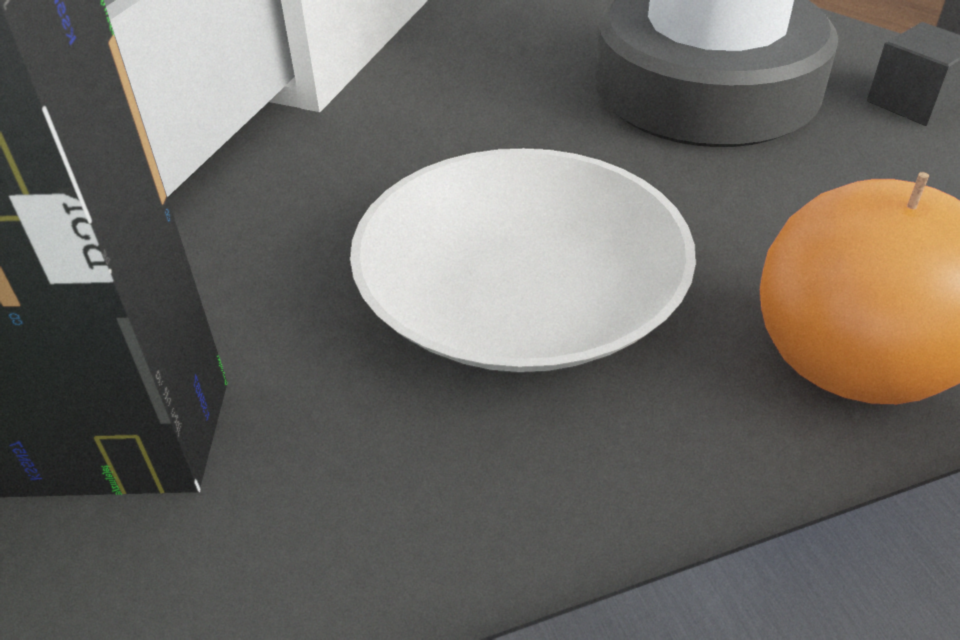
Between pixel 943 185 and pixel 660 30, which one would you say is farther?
pixel 660 30

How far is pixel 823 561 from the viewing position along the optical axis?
8.55 inches

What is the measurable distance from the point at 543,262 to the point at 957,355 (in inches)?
5.31

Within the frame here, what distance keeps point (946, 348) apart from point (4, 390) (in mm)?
241

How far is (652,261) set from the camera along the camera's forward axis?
0.30 m

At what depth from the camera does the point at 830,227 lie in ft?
0.80

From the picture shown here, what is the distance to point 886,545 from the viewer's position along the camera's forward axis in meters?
0.22

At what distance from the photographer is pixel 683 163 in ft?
1.20

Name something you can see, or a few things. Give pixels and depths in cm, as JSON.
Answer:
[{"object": "bowl", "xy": [523, 259], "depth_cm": 31.6}]

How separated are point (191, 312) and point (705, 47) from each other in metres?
0.23

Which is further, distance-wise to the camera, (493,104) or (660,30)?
(493,104)

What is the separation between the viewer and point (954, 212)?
0.785 ft

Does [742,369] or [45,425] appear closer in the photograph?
[45,425]

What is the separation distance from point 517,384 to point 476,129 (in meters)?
0.15

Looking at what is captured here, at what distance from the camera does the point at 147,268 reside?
21.6cm

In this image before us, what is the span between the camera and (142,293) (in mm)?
212

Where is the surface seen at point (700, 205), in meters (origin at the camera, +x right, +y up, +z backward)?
(0.086, 0.045, -0.344)

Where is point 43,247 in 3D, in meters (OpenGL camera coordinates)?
(-0.093, 0.015, -0.189)
